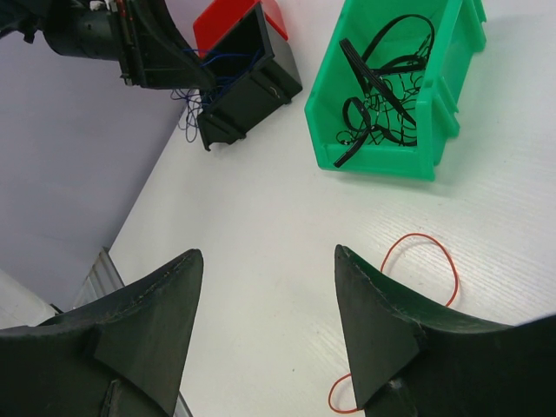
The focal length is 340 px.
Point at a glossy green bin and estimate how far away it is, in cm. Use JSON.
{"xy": [458, 19], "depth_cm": 26.9}
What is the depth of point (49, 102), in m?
0.560
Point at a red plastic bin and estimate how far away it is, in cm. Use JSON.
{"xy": [222, 13], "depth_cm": 57.8}
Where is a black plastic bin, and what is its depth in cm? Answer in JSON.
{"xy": [269, 86], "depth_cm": 44.3}
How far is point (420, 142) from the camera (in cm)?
26.5
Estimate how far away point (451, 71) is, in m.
0.280
